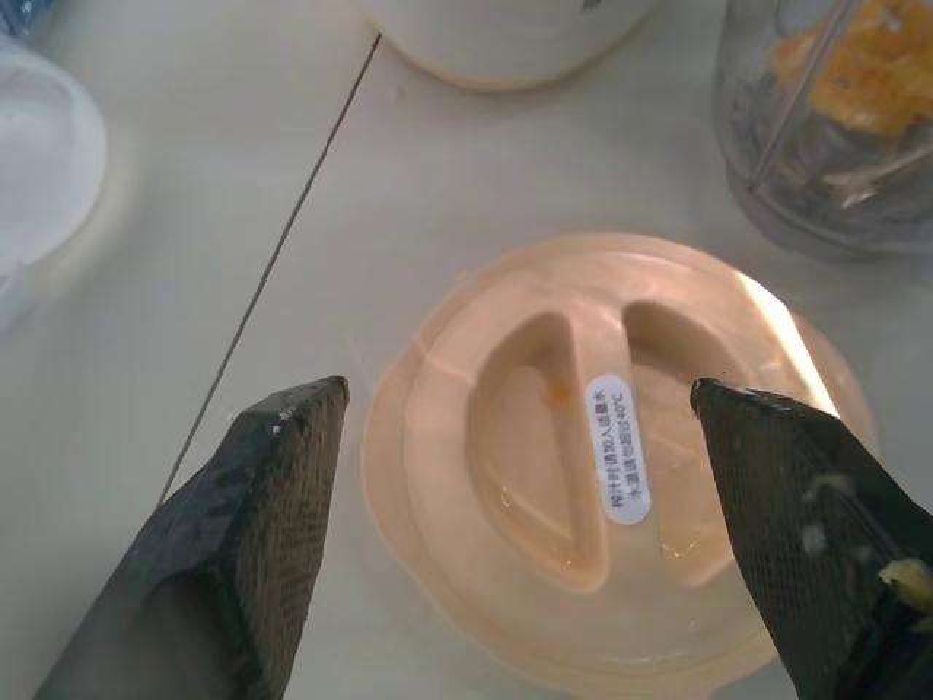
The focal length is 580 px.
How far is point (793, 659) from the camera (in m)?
0.07
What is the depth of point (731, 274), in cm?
17.0
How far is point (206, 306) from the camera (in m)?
0.21
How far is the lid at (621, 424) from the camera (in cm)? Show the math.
True span ≈ 12.8 cm
Edge pixels: (509, 662), (703, 254)
Apparent span = √((703 - 509)² + (662 - 254)²) = 452 px
Depth = focal length · true span / apparent span = 580 · 12.8 / 452 = 16.4 cm
